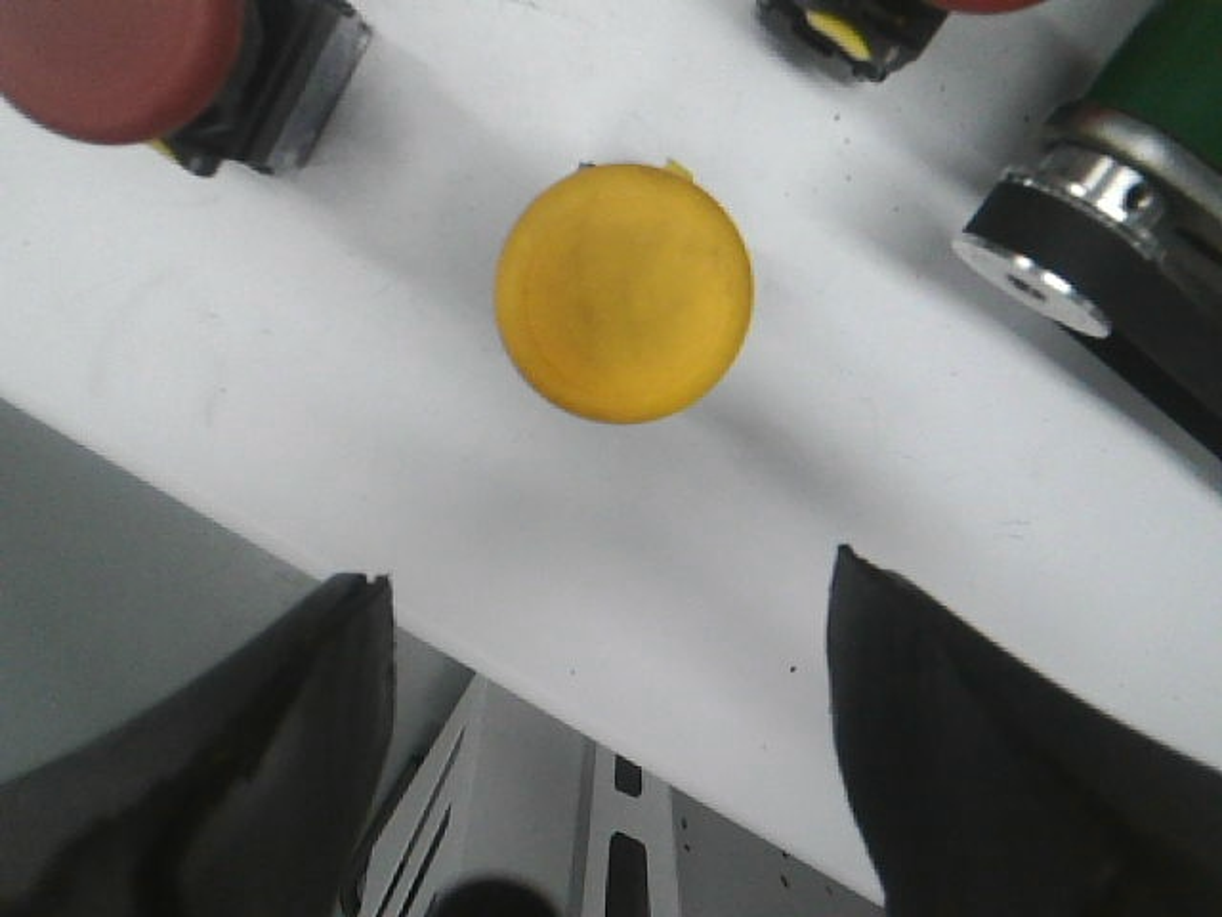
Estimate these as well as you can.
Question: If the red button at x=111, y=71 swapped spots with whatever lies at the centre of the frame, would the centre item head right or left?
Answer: Left

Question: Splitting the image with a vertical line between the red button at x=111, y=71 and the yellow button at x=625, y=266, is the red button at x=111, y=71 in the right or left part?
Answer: Left

